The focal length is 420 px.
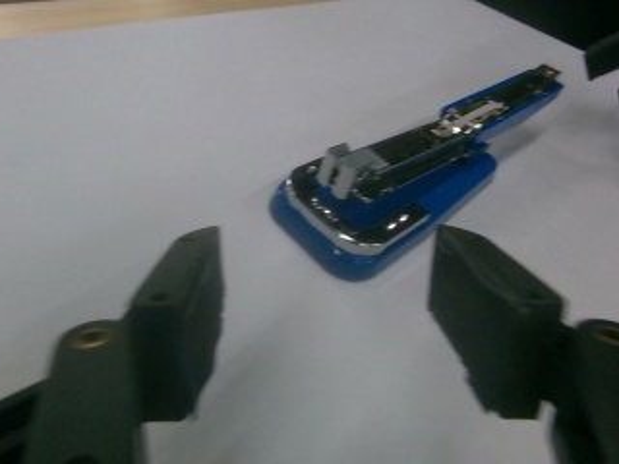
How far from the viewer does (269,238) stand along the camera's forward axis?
0.574 ft

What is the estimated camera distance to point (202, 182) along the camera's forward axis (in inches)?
7.37

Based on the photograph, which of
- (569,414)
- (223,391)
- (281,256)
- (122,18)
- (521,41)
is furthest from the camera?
(521,41)

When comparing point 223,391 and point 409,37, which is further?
point 409,37

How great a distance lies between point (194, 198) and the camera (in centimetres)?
18.0

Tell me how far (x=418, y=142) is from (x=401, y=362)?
0.330 feet

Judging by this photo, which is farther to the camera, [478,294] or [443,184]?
[443,184]

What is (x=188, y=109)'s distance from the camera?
22.2 centimetres

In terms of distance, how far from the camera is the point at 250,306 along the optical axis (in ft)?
0.49

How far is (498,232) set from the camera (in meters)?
0.21

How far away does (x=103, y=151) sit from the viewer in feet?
0.61

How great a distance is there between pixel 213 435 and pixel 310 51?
0.27m

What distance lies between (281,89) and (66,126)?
4.90 inches

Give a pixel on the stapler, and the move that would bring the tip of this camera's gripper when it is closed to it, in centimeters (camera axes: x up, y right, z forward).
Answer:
[405, 184], offset (2.8, 3.8, 6.9)

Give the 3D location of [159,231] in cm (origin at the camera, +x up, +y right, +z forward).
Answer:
(0.0, -5.9, 16.3)

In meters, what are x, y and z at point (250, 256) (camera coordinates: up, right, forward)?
(-0.010, -0.024, 0.166)

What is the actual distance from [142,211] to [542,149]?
25.9 cm

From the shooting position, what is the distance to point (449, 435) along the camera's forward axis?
137mm
